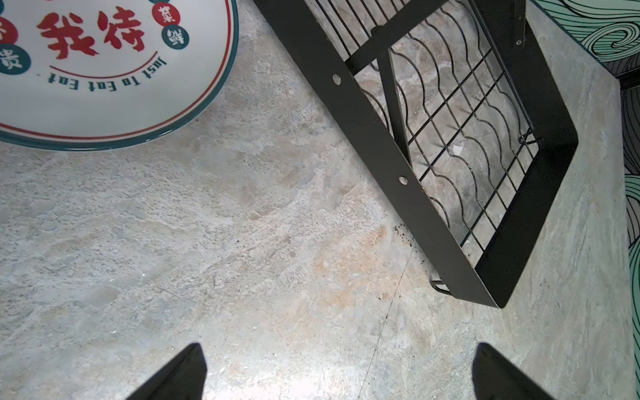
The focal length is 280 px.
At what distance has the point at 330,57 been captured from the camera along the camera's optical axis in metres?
0.205

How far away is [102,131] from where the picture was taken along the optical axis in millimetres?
188

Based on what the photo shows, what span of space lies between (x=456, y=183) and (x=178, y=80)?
1.035ft

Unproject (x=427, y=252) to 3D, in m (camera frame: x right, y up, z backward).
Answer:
(0.110, -0.049, -0.275)

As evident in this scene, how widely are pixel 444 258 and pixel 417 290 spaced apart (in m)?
0.062

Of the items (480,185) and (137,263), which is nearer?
(137,263)

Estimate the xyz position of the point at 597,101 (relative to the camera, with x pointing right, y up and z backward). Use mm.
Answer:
(595, 198, -550)

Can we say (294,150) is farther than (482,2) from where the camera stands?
No

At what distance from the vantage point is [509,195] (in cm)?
39.0

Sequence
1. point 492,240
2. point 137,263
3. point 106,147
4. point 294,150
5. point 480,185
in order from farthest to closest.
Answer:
point 480,185
point 492,240
point 294,150
point 137,263
point 106,147

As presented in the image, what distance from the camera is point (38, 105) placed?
18.5 centimetres

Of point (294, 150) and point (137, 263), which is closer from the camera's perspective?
point (137, 263)

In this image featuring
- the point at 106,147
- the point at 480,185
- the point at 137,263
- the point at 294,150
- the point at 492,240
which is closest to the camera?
the point at 106,147

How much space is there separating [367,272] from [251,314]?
0.377 ft

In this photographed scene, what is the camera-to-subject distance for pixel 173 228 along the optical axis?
213 millimetres

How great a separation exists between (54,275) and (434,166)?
1.129 ft

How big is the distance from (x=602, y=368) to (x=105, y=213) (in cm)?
76.1

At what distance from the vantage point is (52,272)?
0.610 feet

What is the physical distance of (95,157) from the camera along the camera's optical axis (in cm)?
19.9

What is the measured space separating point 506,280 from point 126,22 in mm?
405

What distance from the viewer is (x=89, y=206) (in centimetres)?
19.5

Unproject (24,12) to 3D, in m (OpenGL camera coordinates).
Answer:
(-0.184, 0.110, -0.187)

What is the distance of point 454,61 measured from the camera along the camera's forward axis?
348mm
